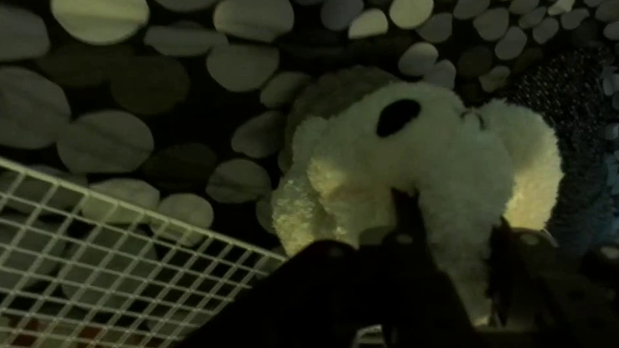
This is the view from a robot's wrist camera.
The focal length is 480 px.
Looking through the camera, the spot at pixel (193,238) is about 74.7 cm away.
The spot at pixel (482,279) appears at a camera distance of 13.6 cm.
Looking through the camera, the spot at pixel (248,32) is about 54.7 cm away.
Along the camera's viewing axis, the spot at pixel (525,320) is 10.5 cm out.
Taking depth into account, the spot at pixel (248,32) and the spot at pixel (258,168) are 21.2 cm apart.
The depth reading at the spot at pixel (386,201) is 16.5 cm.
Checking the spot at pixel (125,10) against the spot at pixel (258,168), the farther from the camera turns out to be the spot at pixel (258,168).
